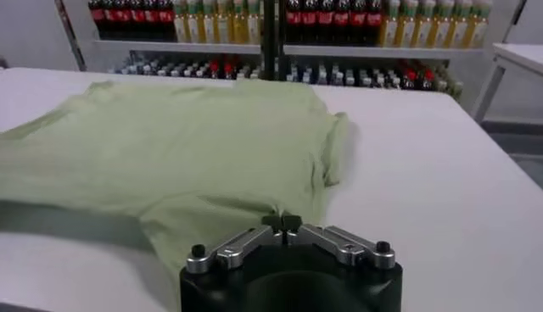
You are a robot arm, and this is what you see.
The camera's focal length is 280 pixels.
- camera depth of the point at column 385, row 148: 464 mm
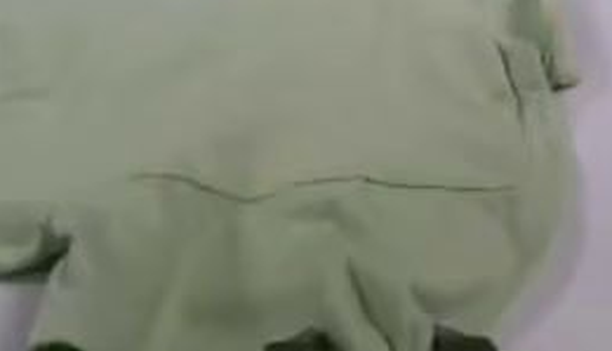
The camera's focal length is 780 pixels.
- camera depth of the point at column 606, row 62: 399 mm
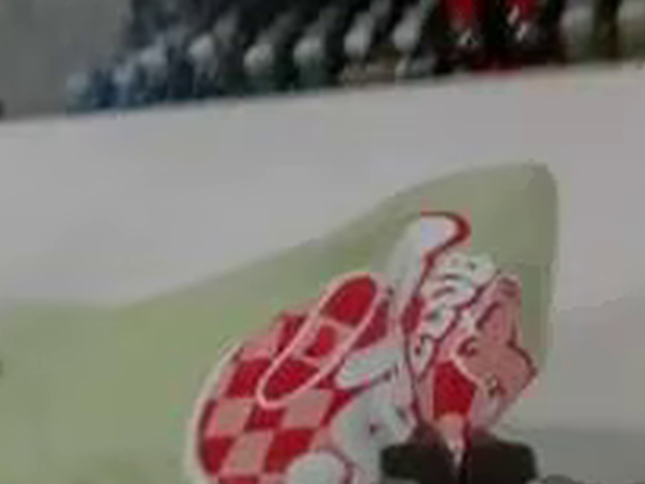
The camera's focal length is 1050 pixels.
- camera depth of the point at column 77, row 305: 461 mm
